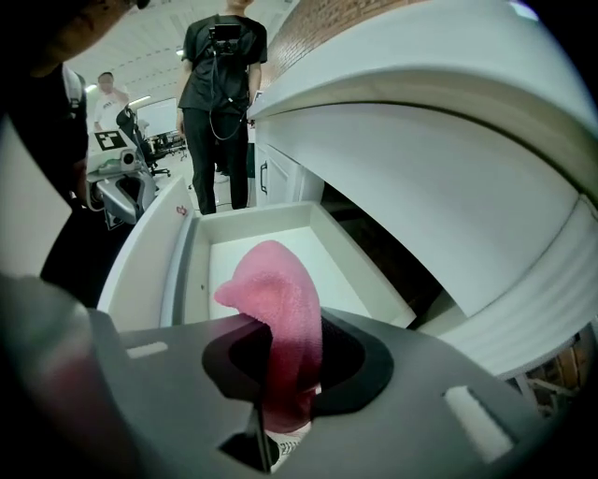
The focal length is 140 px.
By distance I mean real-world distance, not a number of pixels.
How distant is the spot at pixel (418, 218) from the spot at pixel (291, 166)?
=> Best guess: 24.6 cm.
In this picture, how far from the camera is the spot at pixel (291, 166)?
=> 26.4 cm from the camera.
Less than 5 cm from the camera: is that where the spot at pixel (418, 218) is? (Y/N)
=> N
